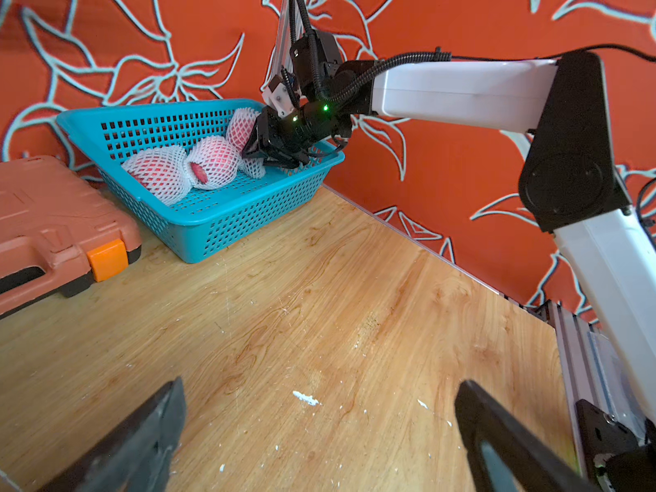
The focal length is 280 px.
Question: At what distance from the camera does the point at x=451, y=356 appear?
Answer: Somewhere near 38.9 cm.

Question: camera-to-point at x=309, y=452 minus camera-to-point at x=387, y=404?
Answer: I'd say -5.5 cm.

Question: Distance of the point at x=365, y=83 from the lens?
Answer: Somewhere near 35.1 cm.

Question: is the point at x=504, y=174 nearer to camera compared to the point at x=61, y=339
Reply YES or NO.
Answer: NO

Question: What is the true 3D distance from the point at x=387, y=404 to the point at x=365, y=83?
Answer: About 36.3 cm apart.

